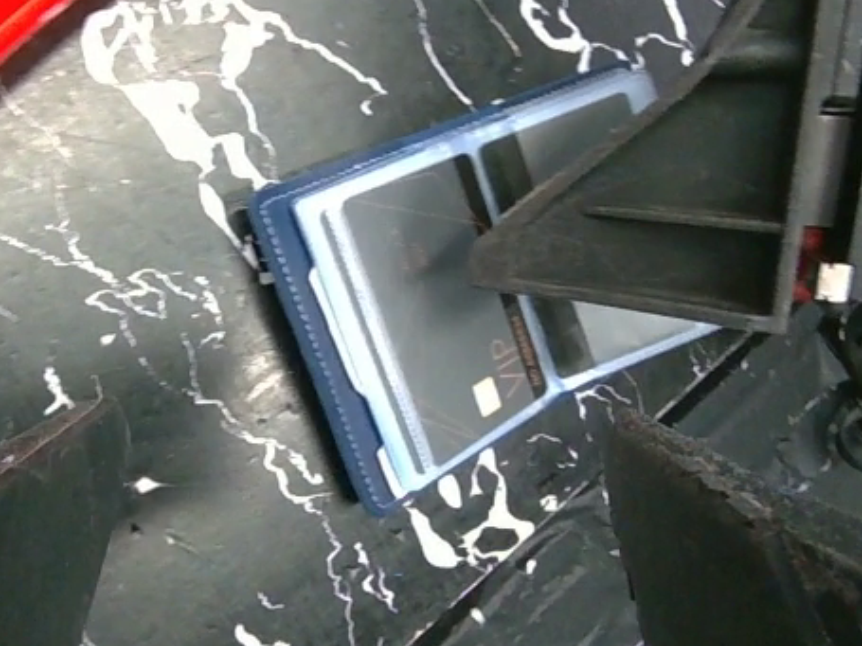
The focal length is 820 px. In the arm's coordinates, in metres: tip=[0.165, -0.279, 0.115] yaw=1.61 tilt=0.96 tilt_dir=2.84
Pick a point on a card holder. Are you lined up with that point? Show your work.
Card holder: at (438, 360)
Where the gripper would land if lowered vertically: (212, 388)
Offset right in the picture ≈ 0.069 m
Offset up in the picture ≈ 0.007 m
Picture right, in the arm's axes = (cos(yaw), sin(yaw)) = (cos(1.61), sin(1.61)) = (-0.039, 0.999)
Picture up, in the arm's axes = (-sin(yaw), cos(yaw)) = (-0.999, -0.039)
Move = offset right × picture right + offset up × picture up = 0.069 × (-0.039, 0.999) + 0.007 × (-0.999, -0.039) = (-0.010, 0.069) m
Goal = tip + move = (0.165, -0.279) + (-0.010, 0.069) = (0.155, -0.210) m
Distance to move = √((-0.010)² + 0.069²) = 0.070 m
Lined up (within 0.02 m)? 0.070 ≥ 0.02, so no
